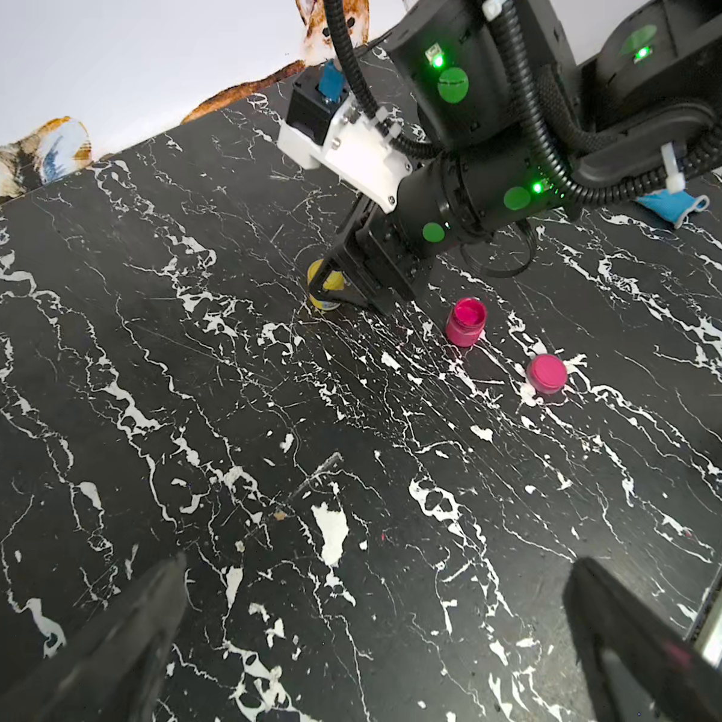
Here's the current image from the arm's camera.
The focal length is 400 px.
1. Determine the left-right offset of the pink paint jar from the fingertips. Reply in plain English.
3.1 inches right to line up with the pink paint jar.
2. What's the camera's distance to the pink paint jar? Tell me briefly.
Looks like 14.7 inches.
